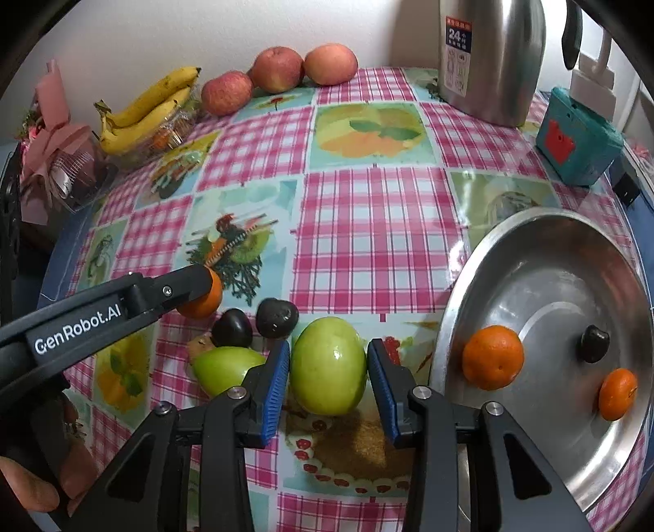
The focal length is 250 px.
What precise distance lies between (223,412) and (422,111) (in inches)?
11.84

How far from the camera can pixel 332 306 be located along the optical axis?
15.7 centimetres

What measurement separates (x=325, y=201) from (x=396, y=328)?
109mm

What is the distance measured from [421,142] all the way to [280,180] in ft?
0.439

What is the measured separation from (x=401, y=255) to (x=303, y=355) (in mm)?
93

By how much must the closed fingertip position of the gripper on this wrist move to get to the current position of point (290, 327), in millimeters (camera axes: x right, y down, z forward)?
(-22, -9, 15)

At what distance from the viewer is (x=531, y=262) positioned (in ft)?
0.430

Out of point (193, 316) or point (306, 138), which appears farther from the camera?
point (306, 138)

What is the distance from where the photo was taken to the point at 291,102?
0.259 meters

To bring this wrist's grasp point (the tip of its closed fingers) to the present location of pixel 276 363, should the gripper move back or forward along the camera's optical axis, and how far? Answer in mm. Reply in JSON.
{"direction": "back", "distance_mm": 35}

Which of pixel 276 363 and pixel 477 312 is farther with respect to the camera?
pixel 477 312

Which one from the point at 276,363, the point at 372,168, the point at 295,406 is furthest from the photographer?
the point at 372,168

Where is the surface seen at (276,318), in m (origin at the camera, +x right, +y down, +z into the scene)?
(-0.028, 0.021, 0.141)

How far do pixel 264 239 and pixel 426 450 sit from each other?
17.2cm

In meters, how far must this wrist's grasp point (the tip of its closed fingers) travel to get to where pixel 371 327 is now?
0.033

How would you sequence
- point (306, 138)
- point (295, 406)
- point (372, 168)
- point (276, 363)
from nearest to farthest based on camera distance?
point (276, 363), point (295, 406), point (372, 168), point (306, 138)

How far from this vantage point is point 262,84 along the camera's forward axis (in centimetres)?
26.5

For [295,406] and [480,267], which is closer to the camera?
[480,267]

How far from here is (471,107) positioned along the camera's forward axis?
19.3 cm

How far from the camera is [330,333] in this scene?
11.1 cm

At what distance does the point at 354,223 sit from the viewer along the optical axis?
174 mm

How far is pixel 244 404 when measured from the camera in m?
0.071

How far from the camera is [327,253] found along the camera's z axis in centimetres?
17.0

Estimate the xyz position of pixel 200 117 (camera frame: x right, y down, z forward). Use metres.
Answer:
(-0.203, -0.265, 0.305)

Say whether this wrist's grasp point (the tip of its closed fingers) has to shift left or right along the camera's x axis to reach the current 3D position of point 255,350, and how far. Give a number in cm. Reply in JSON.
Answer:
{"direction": "left", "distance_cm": 4.7}

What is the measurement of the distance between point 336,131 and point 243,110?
0.174 m

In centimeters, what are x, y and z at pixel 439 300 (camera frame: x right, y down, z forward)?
(7.0, 1.2, 14.4)
